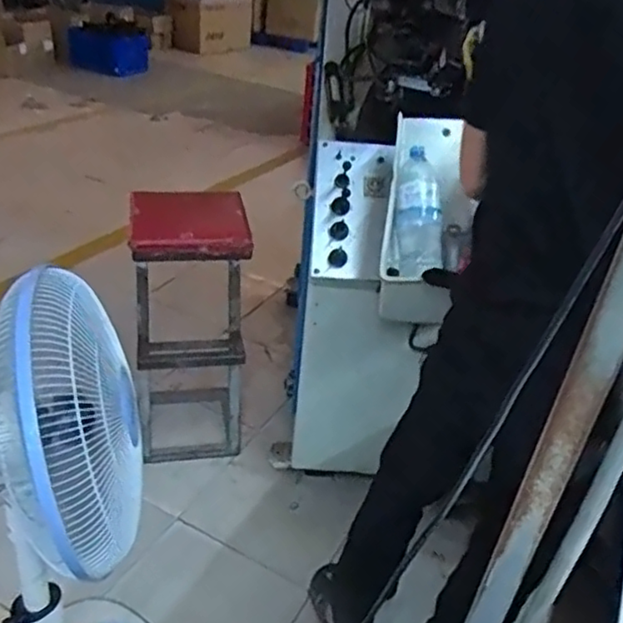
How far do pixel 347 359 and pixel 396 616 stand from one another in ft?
2.016

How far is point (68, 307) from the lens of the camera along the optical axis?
2.733ft

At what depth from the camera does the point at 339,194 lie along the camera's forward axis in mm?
1461

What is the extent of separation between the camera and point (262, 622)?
1498 millimetres

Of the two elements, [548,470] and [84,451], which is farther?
[84,451]

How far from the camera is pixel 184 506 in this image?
1747 millimetres

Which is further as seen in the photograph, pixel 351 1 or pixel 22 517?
pixel 351 1

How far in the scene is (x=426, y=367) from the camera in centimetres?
114.0

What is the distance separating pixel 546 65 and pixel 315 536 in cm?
127.3

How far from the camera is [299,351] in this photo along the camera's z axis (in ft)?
5.309

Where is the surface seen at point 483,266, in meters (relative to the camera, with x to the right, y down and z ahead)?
(0.265, -0.070, 0.994)

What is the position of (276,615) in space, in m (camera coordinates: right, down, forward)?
(-0.081, 0.713, 1.512)

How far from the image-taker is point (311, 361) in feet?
5.284

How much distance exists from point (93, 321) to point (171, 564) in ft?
3.115

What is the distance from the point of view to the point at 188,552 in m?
1.639

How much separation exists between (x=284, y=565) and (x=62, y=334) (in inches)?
41.75

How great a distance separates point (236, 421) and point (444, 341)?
952mm

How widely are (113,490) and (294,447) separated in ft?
3.061

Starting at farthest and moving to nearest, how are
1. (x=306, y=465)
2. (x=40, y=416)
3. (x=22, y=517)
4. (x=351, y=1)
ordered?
(x=306, y=465) > (x=351, y=1) > (x=22, y=517) > (x=40, y=416)

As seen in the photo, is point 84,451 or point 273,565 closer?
point 84,451

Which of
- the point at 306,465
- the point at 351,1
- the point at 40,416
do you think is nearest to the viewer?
the point at 40,416

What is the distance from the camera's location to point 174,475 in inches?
71.14

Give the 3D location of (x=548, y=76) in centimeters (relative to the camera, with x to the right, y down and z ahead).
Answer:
(31.0, -30.8, 84.4)
